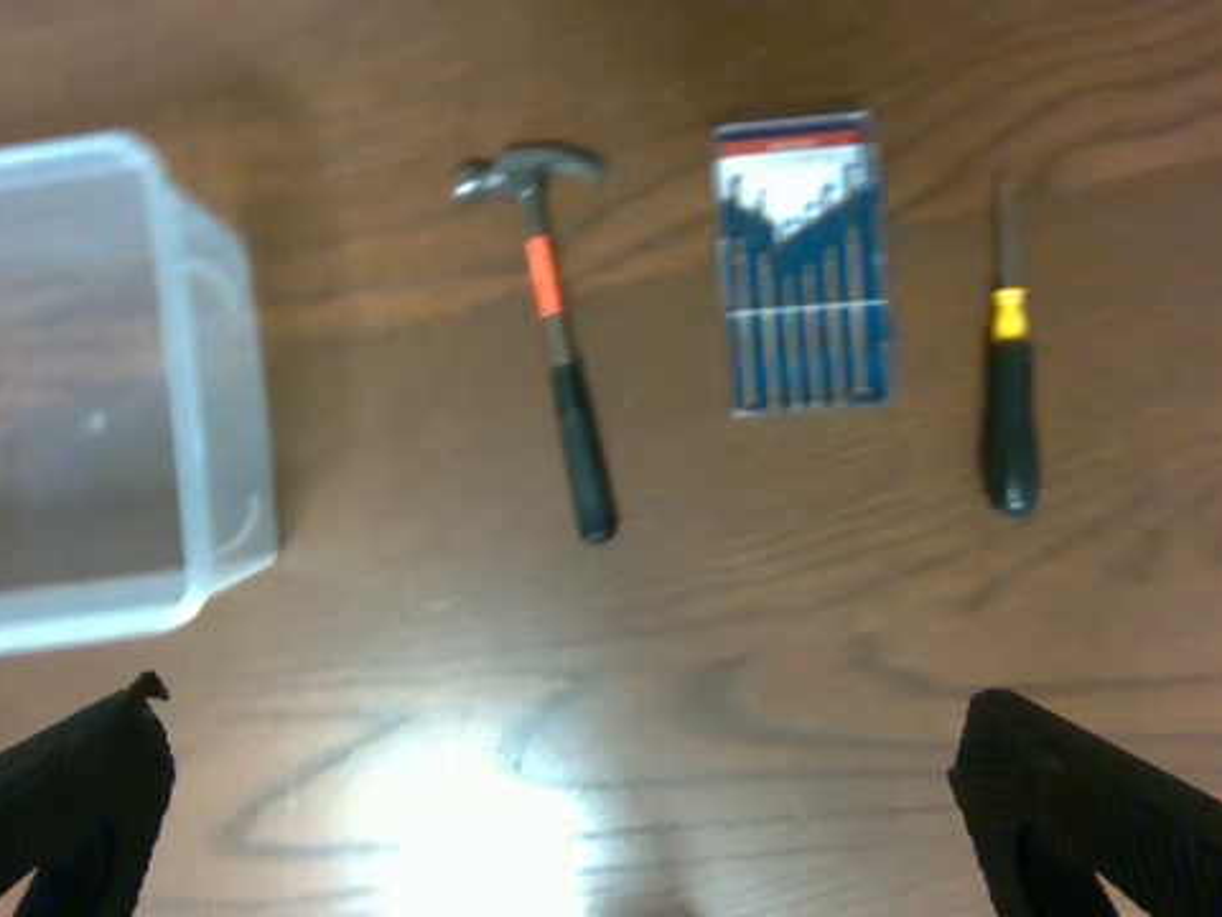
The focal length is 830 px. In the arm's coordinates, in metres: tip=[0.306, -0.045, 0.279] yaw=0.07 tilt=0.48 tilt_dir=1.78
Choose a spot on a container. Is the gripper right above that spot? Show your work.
Container: at (11, 469)
Where the gripper would land: (602, 559)
Offset right in the image ≈ -0.291 m
Offset up in the image ≈ 0.041 m
Image right, in the arm's axes = (cos(yaw), sin(yaw)) = (cos(0.07), sin(0.07)) = (0.998, 0.070)
Image up, in the arm's axes = (-sin(yaw), cos(yaw)) = (-0.070, 0.998)
Move = offset right × image right + offset up × image up = -0.291 × (0.998, 0.070) + 0.041 × (-0.070, 0.998) = (-0.293, 0.021) m
New position = tip + move = (0.306, -0.045) + (-0.293, 0.021) = (0.013, -0.024) m
Length of the move = √((-0.293)² + 0.021²) = 0.294 m
Lined up (within 0.02 m)? 0.294 ≥ 0.02, so no
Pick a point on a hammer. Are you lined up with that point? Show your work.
Hammer: at (515, 177)
Where the gripper would land: (602, 559)
Offset right in the image ≈ -0.040 m
Offset up in the image ≈ 0.176 m
Image right, in the arm's axes = (cos(yaw), sin(yaw)) = (cos(0.07), sin(0.07)) = (0.998, 0.070)
Image up, in the arm's axes = (-sin(yaw), cos(yaw)) = (-0.070, 0.998)
Move = offset right × image right + offset up × image up = -0.040 × (0.998, 0.070) + 0.176 × (-0.070, 0.998) = (-0.052, 0.173) m
New position = tip + move = (0.306, -0.045) + (-0.052, 0.173) = (0.254, 0.128) m
Length of the move = √((-0.052)² + 0.173²) = 0.181 m
Lined up (within 0.02 m)? 0.181 ≥ 0.02, so no
